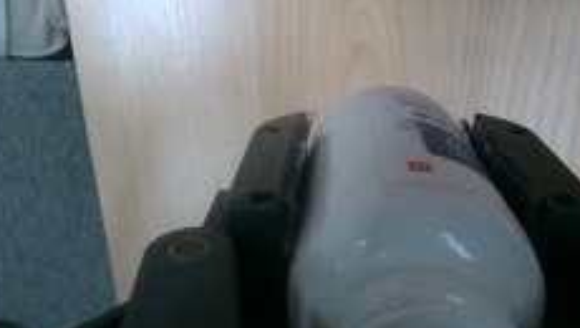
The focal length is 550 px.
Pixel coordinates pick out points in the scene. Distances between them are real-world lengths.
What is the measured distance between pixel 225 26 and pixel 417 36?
83 millimetres

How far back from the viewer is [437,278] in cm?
6.2

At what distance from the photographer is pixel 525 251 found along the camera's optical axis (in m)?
0.068

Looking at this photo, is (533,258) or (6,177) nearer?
(533,258)

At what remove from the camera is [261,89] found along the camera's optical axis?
24.8 centimetres

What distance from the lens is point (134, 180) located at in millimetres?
270

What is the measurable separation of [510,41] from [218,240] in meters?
0.202

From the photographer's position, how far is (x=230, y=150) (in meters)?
0.260

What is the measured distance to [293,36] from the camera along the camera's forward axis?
0.778 feet

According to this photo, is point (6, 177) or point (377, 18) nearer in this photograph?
point (377, 18)

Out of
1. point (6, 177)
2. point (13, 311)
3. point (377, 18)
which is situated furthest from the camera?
point (13, 311)

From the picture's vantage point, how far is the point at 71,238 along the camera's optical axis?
1.012 meters

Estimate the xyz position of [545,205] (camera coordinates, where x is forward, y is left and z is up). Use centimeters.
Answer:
(7.1, -3.4, -0.6)

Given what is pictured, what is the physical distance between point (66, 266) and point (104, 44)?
89.2cm

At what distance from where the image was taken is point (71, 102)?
35.64 inches

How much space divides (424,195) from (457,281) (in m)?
0.011

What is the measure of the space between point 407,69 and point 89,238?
887 millimetres

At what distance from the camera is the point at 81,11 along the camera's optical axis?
0.237m

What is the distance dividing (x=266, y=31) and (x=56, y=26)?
0.451ft

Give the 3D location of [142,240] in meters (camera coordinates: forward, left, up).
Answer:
(0.284, 0.073, -0.038)

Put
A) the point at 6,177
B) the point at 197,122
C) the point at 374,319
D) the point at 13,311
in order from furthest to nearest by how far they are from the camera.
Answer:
the point at 13,311
the point at 6,177
the point at 197,122
the point at 374,319

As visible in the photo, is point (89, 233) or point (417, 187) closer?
point (417, 187)

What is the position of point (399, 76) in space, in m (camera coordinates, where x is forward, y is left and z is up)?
(0.242, -0.050, 0.039)
